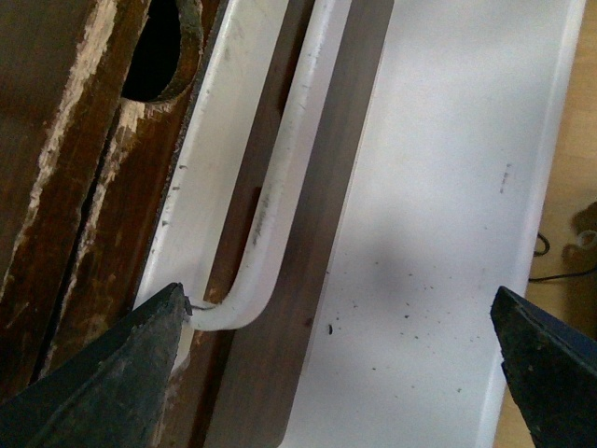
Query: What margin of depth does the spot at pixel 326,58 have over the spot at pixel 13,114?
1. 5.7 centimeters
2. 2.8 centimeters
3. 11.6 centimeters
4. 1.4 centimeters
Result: 2
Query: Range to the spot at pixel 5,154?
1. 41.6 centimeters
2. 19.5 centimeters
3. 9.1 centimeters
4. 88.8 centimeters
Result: 3
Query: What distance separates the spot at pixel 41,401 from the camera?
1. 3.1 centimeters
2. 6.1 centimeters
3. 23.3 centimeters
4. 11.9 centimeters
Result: 2
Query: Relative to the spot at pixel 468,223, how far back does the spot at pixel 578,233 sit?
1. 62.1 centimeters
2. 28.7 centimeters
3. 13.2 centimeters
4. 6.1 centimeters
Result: 1
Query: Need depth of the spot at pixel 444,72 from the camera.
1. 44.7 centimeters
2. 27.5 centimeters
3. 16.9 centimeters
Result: 2
